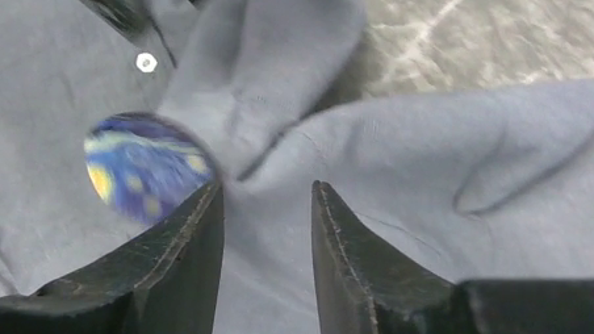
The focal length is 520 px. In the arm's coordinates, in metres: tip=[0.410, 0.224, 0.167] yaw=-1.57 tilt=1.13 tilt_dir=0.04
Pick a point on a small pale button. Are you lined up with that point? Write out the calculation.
Small pale button: pixel (146, 62)
Where the gripper would land if lowered vertically: (299, 226)
Offset right in the image ≈ -0.094 m
Offset up in the image ≈ 0.099 m
Image right, in the arm's axes = (cos(yaw), sin(yaw)) = (cos(-1.57), sin(-1.57)) = (0.001, -1.000)
Image up, in the arm's axes = (-sin(yaw), cos(yaw)) = (1.000, 0.001)
Move = offset right * image right + offset up * image up = -0.094 * (0.001, -1.000) + 0.099 * (1.000, 0.001) = (0.099, 0.094) m
Goal = tip + move = (0.410, 0.224) + (0.099, 0.094) = (0.509, 0.318) m
Distance to move = sqrt(0.099^2 + 0.094^2) = 0.137 m
Lined up (within 0.02 m)? 0.137 >= 0.02, so no
